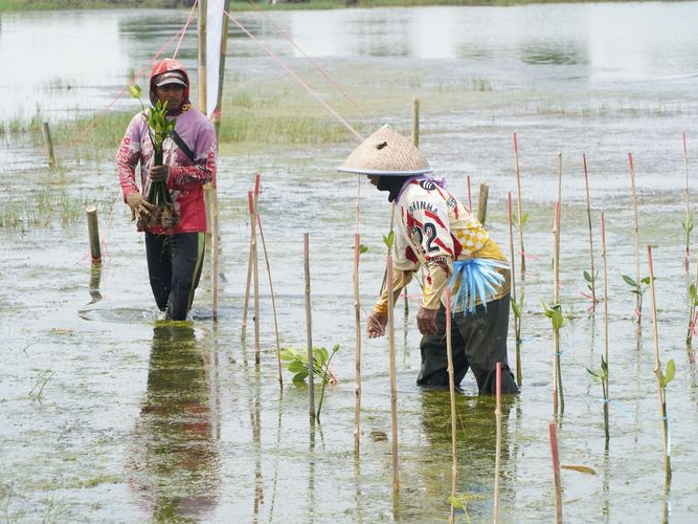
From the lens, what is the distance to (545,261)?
19825 mm

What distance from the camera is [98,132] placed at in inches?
1432

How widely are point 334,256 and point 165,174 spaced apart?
18.6 ft

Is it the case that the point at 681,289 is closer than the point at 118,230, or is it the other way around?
the point at 681,289

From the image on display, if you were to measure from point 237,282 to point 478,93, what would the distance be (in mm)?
29593

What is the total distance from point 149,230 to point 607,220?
8.18m

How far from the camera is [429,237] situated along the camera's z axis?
11624 millimetres

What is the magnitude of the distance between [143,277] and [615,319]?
4363mm

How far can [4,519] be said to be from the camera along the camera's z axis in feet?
32.2

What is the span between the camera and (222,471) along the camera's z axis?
1088 cm

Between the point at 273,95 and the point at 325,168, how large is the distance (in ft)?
60.9

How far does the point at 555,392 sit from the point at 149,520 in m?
2.11

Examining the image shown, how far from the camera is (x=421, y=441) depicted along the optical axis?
11.6 m

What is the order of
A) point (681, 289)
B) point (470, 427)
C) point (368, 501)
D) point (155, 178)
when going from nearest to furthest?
point (368, 501) → point (470, 427) → point (155, 178) → point (681, 289)

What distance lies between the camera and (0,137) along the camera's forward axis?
37136mm

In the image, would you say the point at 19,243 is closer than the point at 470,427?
No

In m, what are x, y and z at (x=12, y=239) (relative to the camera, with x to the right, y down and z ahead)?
(-2.84, -0.19, 22.16)

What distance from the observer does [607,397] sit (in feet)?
39.3

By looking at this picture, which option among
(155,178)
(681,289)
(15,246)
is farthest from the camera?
(15,246)

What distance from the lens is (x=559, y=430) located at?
11.9 m

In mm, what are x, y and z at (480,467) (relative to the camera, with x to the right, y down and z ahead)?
(550, 857, 10975)

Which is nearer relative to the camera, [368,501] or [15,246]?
[368,501]

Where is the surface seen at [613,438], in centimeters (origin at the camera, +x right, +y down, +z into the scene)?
(117, 78, 1166)
